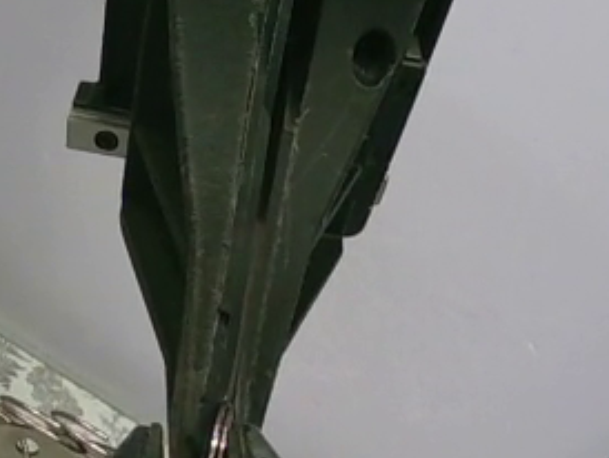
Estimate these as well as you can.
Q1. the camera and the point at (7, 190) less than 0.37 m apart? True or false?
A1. False.

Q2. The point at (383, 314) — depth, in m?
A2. Approximately 0.827 m.

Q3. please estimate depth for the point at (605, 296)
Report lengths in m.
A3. Around 0.831 m.

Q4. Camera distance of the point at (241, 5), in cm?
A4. I'd estimate 15.5 cm.

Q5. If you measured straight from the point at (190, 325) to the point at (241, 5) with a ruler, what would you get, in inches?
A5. Somewhere around 2.2 in.

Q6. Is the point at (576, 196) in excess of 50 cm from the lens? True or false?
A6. True.

